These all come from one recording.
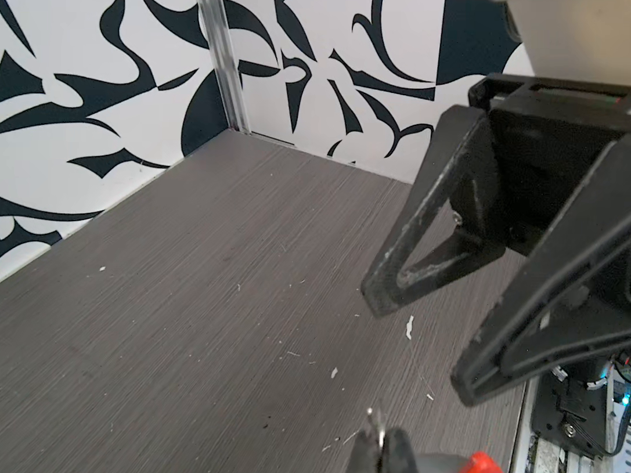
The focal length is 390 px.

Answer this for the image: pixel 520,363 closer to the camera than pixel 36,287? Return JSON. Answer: {"result": true}
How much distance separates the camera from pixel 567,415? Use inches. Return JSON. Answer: {"result_in": 14.8}
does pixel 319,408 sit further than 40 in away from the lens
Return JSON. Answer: {"result": false}
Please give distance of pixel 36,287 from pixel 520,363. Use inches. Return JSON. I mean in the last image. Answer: {"result_in": 27.1}
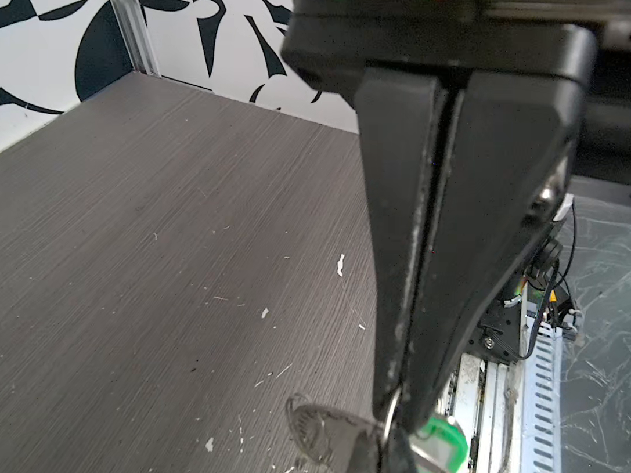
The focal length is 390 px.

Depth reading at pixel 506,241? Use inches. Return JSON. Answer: {"result_in": 2.8}
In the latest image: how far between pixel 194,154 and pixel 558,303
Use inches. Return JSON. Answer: {"result_in": 23.1}
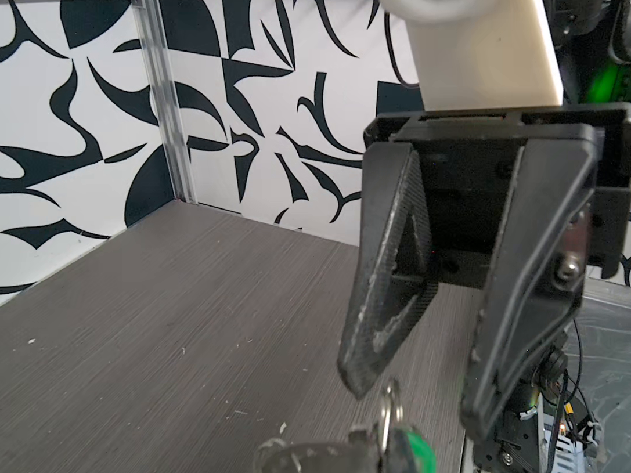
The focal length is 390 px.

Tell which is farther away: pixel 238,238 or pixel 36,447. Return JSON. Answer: {"result": "pixel 238,238"}
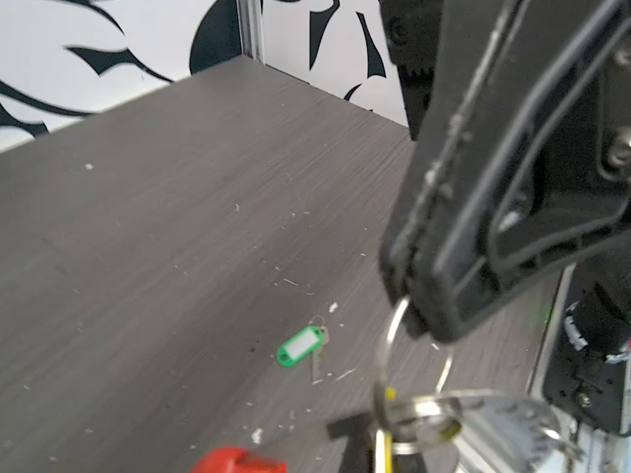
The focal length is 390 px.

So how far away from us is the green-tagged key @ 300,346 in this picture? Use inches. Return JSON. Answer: {"result_in": 15.3}
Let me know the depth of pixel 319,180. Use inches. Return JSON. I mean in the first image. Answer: {"result_in": 29.7}
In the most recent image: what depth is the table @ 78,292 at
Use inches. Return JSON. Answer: {"result_in": 17.3}
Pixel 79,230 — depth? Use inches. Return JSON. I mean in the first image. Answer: {"result_in": 28.2}
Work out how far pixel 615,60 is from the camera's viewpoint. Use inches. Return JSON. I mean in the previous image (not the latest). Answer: {"result_in": 7.2}
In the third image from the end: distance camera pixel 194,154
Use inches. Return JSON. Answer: {"result_in": 26.7}
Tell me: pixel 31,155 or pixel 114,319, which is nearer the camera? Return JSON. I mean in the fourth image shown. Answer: {"result": "pixel 114,319"}
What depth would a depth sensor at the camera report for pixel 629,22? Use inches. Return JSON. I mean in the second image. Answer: {"result_in": 2.4}
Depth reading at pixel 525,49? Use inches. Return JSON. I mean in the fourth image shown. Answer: {"result_in": 2.4}
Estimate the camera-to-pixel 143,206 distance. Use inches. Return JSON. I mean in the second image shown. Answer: {"result_in": 23.6}
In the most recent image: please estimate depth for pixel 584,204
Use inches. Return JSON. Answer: {"result_in": 3.3}
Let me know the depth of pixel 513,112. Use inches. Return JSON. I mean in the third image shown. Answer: {"result_in": 5.2}
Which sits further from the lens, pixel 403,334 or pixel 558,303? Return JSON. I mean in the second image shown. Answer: {"result": "pixel 558,303"}
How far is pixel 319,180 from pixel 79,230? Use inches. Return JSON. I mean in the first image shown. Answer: {"result_in": 16.0}
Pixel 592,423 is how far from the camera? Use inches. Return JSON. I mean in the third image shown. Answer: {"result_in": 17.1}
